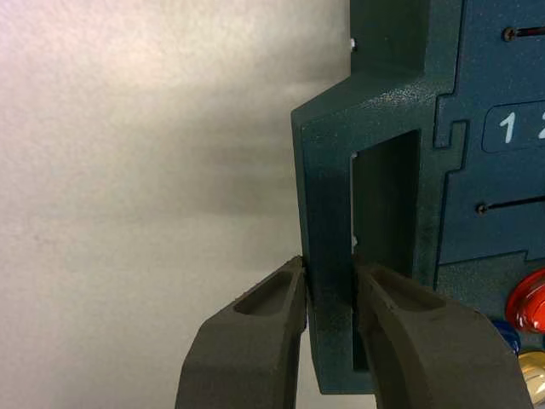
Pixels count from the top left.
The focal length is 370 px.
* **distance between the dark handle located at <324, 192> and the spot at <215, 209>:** 11.5cm.
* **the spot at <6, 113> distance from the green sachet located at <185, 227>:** Green sachet not found.
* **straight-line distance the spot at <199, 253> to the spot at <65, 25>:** 13.4cm.
